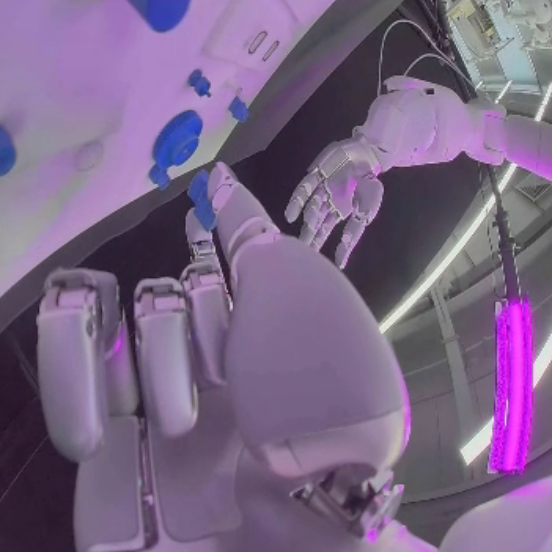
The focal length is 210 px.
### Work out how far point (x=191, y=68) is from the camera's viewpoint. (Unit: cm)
12.7 cm, roughly.

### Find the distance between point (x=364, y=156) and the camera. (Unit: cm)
Point (x=364, y=156) sits about 24.2 cm away.

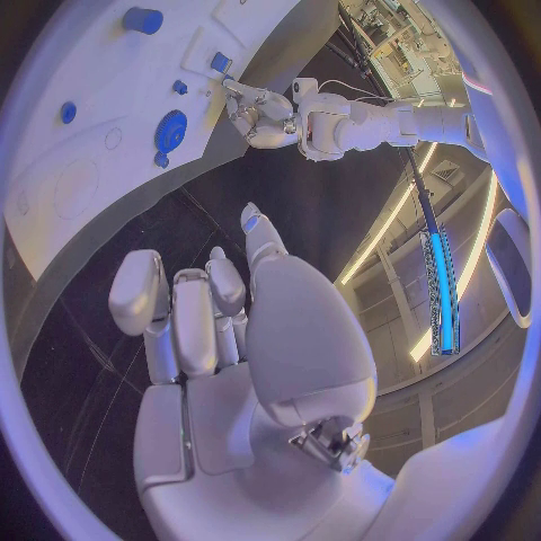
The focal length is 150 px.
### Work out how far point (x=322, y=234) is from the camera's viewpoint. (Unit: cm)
115.8 cm, roughly.

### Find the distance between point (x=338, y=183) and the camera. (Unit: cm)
Point (x=338, y=183) sits about 100.0 cm away.

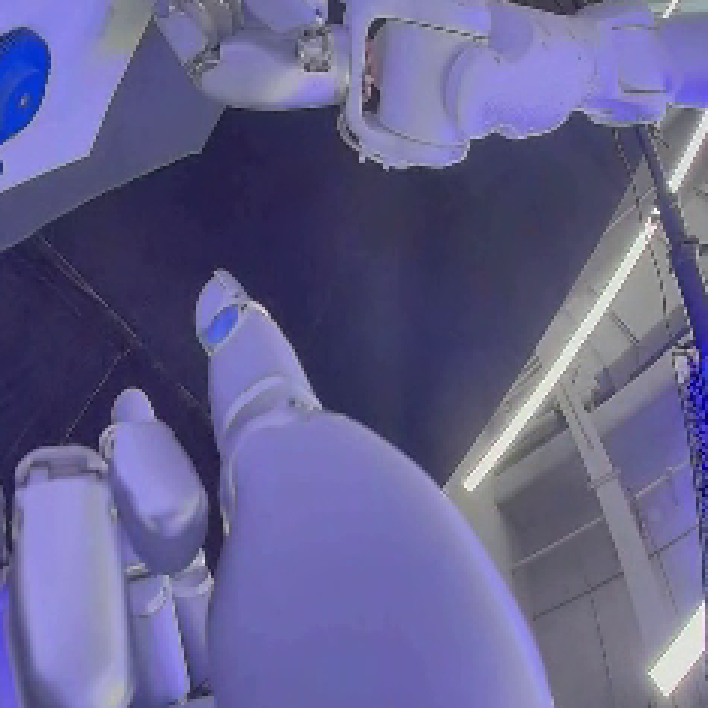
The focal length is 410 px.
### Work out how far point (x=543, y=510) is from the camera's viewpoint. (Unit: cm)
278.0 cm, roughly.

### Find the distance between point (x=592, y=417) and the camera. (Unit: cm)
Point (x=592, y=417) sits about 294.2 cm away.

